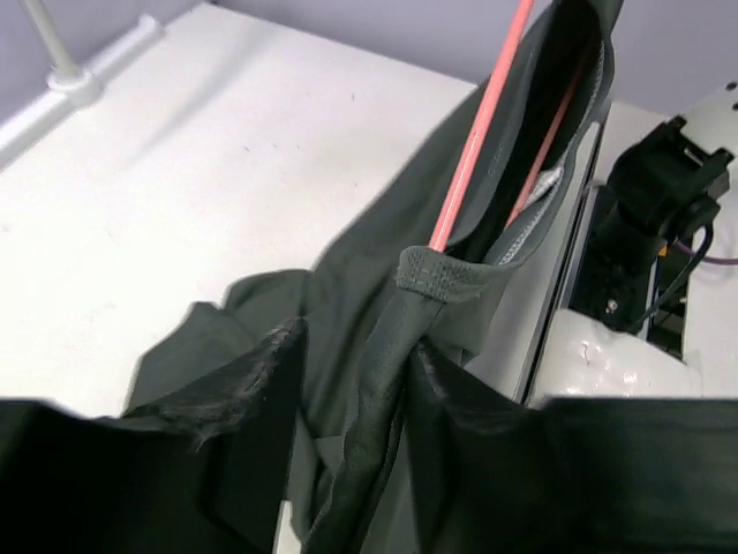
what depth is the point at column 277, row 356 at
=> Depth: 11 centimeters.
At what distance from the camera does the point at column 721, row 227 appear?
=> About 53 centimeters from the camera.
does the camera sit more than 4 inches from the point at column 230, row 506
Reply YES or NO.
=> NO
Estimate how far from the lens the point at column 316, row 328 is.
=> Close to 41 centimeters.
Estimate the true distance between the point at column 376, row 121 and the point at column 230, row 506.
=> About 60 centimeters, straight-line.
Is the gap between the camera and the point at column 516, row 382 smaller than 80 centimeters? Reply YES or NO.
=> YES
